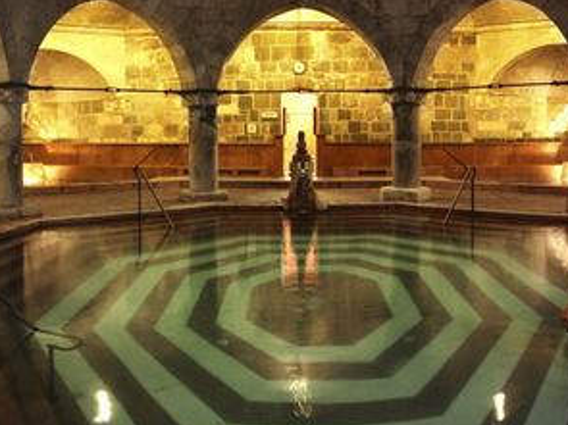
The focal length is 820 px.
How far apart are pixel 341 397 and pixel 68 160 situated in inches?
706

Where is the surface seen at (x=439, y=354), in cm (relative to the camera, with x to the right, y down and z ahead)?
(120, 110, 623)

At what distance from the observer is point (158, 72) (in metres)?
22.1

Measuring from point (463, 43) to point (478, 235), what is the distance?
10.2m

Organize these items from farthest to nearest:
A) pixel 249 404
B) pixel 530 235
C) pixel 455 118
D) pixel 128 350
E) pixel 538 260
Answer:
pixel 455 118, pixel 530 235, pixel 538 260, pixel 128 350, pixel 249 404

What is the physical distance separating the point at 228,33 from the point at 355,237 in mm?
5553

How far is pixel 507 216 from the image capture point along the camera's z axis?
1320 cm

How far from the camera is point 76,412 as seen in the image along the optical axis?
5106mm

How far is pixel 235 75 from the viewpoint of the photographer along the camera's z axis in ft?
69.6

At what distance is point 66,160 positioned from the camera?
2205 cm

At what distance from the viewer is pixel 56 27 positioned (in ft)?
71.5

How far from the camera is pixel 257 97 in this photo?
838 inches

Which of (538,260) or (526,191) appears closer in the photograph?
(538,260)

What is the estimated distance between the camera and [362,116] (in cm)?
2107

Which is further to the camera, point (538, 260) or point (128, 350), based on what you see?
point (538, 260)

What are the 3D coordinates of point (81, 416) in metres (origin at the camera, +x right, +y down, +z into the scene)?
(-1.23, 1.25, 5.04)

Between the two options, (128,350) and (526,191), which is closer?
(128,350)

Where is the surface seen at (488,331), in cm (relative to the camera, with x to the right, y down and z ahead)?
(173, 101, 681)

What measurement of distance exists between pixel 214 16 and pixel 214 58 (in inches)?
31.2

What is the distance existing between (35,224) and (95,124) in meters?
10.6

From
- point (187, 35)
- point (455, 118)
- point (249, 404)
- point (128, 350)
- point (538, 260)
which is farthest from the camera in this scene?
point (455, 118)

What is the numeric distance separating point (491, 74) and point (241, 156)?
6.79m

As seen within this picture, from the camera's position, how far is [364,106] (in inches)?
827
